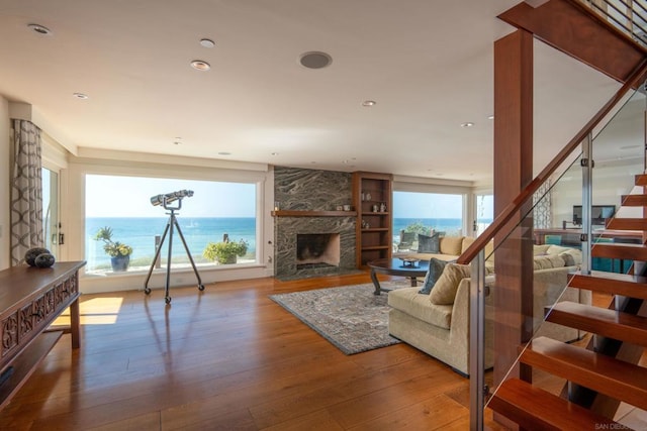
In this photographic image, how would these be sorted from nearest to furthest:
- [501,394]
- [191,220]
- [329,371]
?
[501,394] < [329,371] < [191,220]

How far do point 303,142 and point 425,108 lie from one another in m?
1.92

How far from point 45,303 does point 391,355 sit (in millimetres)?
2679

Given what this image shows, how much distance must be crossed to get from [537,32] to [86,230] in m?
6.20

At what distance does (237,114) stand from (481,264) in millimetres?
2720

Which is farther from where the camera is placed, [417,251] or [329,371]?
[417,251]

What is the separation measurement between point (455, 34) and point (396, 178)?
6.34 metres

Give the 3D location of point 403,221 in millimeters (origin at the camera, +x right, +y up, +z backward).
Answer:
(2311, -174, -8797)

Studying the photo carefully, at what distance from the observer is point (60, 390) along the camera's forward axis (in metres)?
2.20

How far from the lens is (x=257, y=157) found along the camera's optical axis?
5629 millimetres

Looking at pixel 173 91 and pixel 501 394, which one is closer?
pixel 501 394

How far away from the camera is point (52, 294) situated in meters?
2.22

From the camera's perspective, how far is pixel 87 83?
248 cm

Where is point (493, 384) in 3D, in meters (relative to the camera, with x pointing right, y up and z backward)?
(1.00, -1.00, -1.80)

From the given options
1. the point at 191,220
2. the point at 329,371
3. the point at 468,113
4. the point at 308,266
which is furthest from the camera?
the point at 308,266

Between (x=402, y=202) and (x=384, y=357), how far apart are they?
6476 mm

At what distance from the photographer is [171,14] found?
5.32ft

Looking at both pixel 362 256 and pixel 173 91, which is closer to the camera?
pixel 173 91

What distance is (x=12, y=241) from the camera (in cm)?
286

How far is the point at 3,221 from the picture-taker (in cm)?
275

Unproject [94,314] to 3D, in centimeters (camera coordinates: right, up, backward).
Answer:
(-292, -126, -390)

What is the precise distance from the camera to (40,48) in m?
1.96

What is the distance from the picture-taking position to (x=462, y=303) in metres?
2.40
